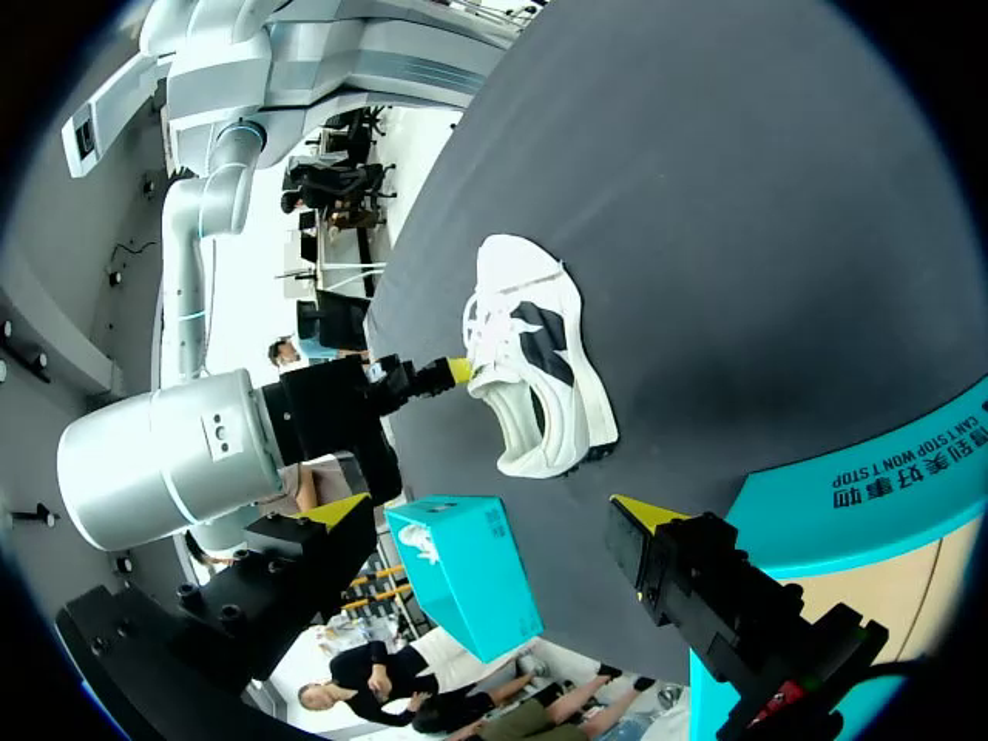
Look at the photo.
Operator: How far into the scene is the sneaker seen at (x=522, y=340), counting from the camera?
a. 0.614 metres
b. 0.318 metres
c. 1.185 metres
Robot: b. 0.318 metres
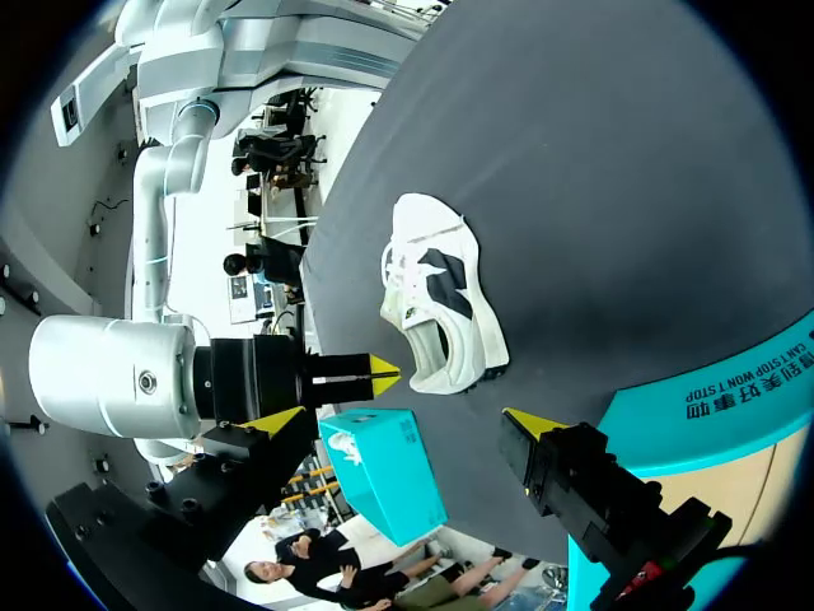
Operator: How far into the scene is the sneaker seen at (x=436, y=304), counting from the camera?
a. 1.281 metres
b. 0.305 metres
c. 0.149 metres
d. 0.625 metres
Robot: b. 0.305 metres
